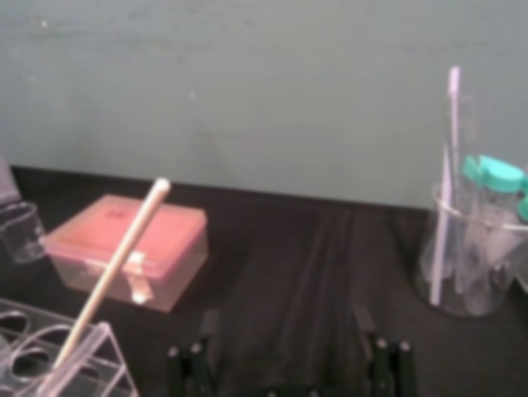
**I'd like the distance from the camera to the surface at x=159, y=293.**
26 centimeters.

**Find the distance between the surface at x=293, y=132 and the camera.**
68 centimeters.

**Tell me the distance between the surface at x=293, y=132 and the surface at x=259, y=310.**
48 centimeters.

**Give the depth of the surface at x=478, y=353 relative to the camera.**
24 centimeters.

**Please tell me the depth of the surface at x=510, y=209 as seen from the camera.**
22 centimeters.

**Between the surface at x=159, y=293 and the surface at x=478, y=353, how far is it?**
25 centimeters.

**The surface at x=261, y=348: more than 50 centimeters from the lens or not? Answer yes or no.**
No.

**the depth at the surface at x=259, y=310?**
28 centimeters.

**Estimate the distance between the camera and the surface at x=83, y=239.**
28 centimeters.

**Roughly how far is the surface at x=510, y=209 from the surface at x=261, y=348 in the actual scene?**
21 centimeters.

